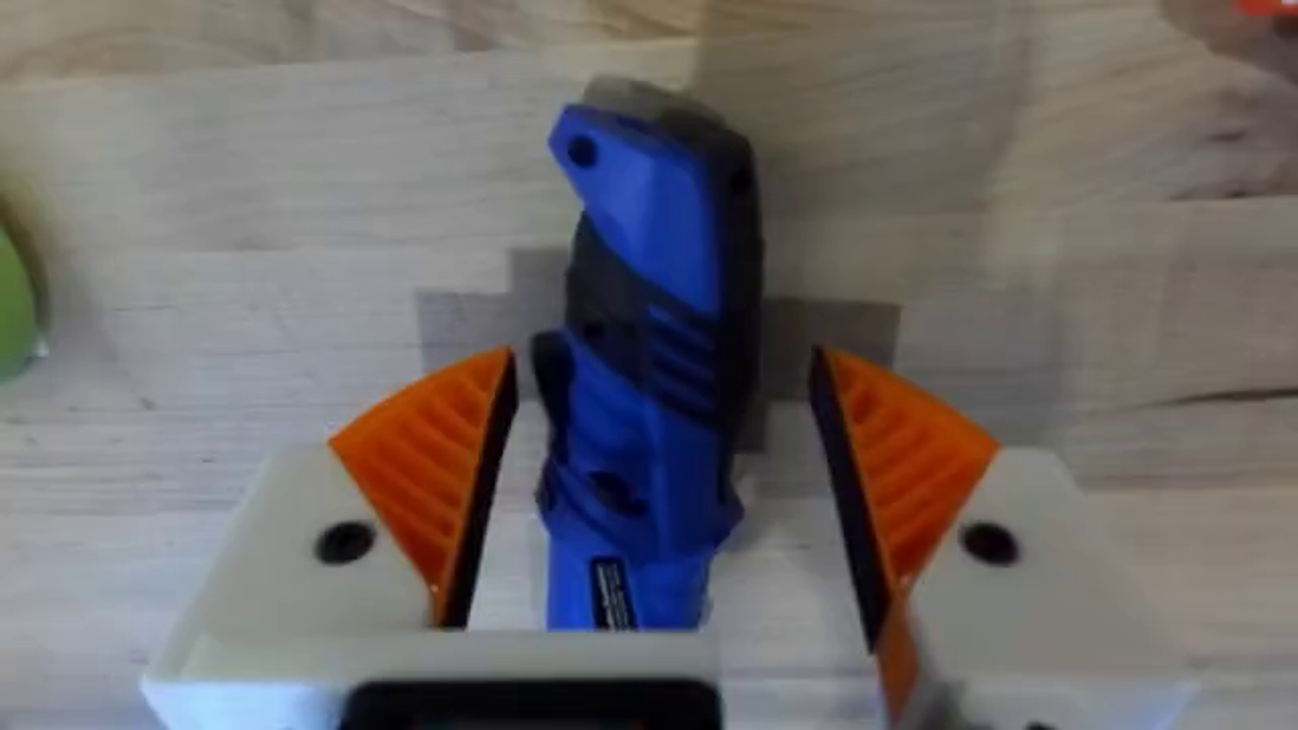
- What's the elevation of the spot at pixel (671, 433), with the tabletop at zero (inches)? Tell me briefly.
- Its height is 1.5 inches.
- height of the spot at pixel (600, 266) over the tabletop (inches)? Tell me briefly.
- Its height is 1.3 inches.
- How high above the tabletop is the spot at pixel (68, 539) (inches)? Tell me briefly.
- Its height is 0.0 inches.
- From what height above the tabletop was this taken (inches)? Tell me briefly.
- The camera is at 7.2 inches.
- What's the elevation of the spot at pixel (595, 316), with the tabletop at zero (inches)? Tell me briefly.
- Its height is 1.3 inches.
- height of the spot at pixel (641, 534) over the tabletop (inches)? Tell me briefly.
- It's 1.6 inches up.
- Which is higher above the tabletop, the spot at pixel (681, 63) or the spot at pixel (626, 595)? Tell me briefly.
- The spot at pixel (626, 595) is higher.
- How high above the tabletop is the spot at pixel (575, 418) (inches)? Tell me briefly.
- It's 1.3 inches up.
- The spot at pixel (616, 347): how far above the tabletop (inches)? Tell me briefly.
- Its height is 1.4 inches.
